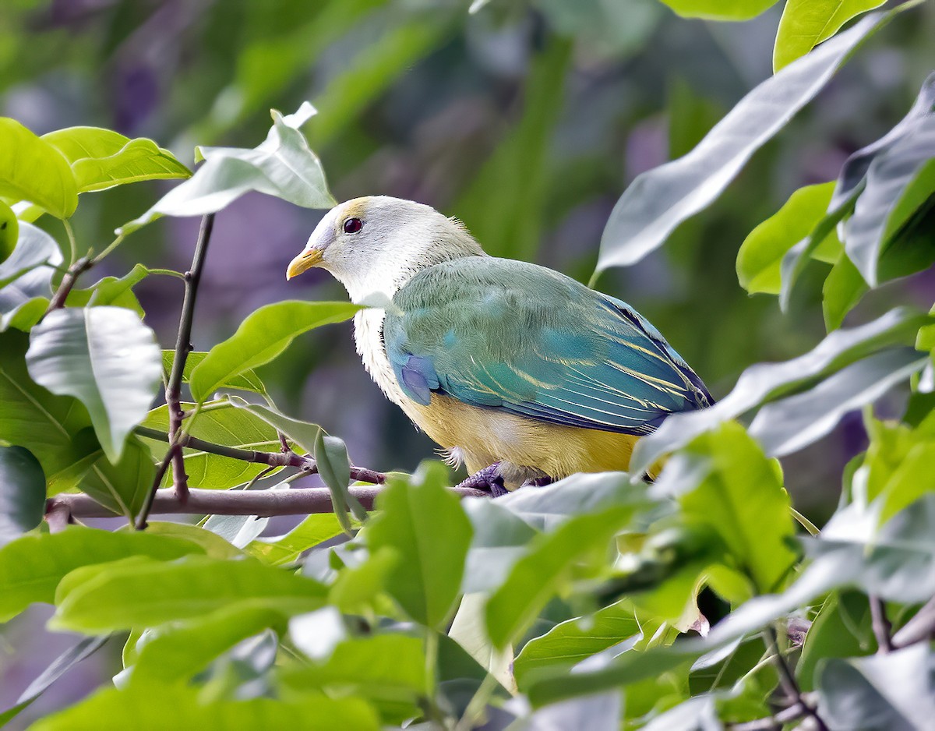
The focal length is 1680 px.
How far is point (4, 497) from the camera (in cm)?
52.8
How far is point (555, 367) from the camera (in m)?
0.846
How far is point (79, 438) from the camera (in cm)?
56.0
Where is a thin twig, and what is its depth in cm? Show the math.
Pixel: (238, 501)
Edges: (61, 505), (488, 493)
Size in pixels = √((488 − 61)² + (505 − 493)²) = 427 px
Real size ≈ 15.7 cm
Depth = focal length × real size / size in pixels = 1680 × 15.7 / 427 = 61.8 cm
